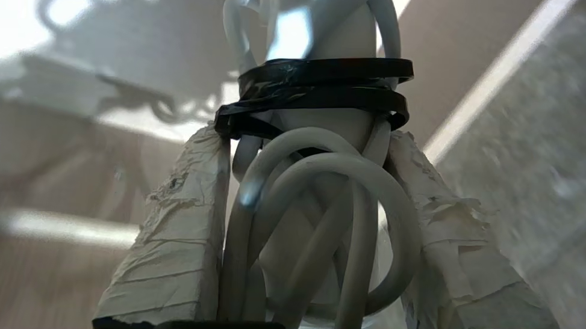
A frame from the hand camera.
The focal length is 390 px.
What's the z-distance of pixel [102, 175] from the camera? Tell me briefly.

Pixel [102, 175] appears at a camera distance of 11.8 in.

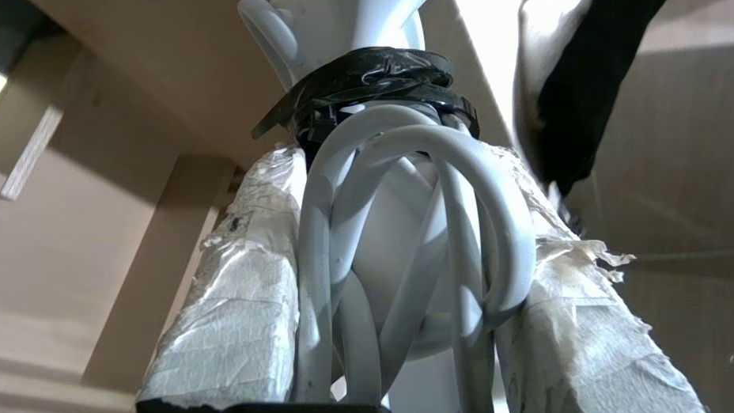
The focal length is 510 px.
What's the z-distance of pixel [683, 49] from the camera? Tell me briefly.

Pixel [683, 49] appears at a camera distance of 25.6 in.

